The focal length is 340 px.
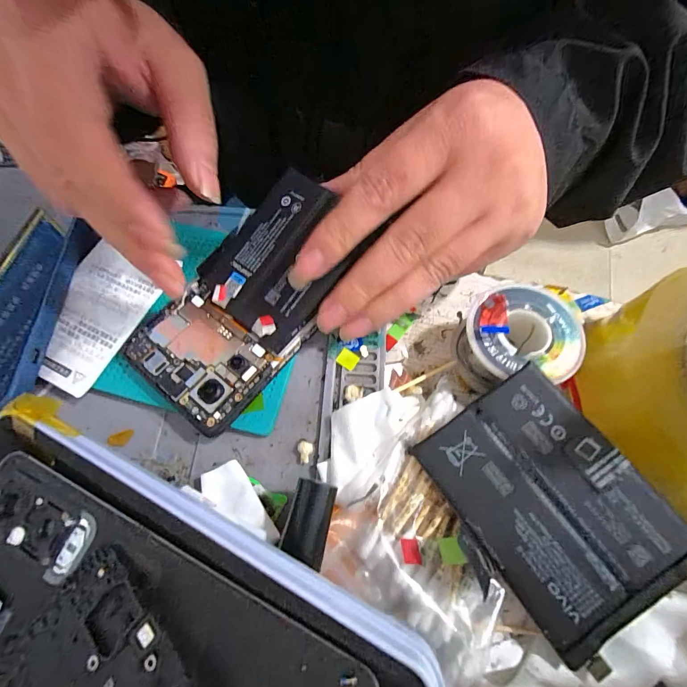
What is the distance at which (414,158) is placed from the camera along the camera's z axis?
136 mm

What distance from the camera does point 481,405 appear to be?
0.466 feet

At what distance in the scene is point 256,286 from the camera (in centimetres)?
18.3

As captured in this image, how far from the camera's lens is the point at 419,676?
88mm

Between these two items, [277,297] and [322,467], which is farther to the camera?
[277,297]

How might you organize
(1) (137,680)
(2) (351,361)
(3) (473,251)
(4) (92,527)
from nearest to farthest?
1. (1) (137,680)
2. (4) (92,527)
3. (3) (473,251)
4. (2) (351,361)

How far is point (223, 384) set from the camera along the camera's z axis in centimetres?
16.6

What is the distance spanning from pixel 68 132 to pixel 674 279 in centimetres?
25.0

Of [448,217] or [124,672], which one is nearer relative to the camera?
[124,672]

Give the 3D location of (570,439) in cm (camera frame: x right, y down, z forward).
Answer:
(8.9, 3.8, 13.2)

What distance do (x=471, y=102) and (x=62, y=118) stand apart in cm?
14.5

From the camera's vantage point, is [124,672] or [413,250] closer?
[124,672]

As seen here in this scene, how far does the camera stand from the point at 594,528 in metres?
0.123

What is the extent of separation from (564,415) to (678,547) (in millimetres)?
54

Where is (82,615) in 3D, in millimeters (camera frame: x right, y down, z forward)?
(-83, 87, 107)

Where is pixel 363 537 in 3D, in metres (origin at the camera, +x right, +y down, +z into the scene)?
(0.008, 0.083, 0.144)

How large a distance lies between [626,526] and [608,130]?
0.566 ft

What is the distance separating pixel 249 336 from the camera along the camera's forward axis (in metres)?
0.178

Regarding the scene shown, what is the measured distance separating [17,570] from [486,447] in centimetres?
17.8

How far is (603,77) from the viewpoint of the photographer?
0.154m

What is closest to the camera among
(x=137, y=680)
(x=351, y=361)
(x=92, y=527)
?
(x=137, y=680)

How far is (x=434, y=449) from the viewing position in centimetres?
14.0

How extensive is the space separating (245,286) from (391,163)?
0.316 ft
